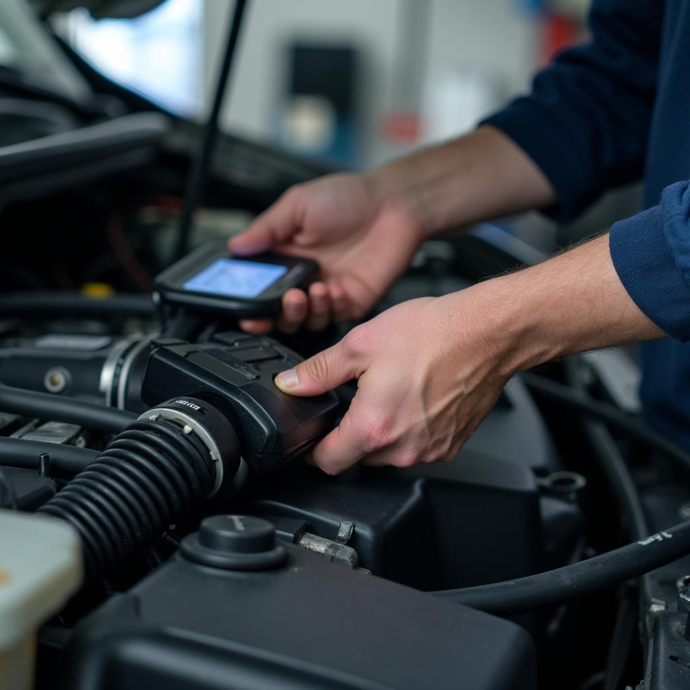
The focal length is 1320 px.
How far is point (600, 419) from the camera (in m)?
1.402
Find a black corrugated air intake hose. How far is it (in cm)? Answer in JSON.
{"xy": [147, 481], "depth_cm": 91.7}
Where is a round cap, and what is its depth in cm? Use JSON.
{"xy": [234, 543], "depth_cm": 88.7}
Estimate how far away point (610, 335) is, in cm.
108.7
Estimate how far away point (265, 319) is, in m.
1.259
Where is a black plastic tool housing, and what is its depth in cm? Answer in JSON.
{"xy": [242, 393], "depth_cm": 101.5}
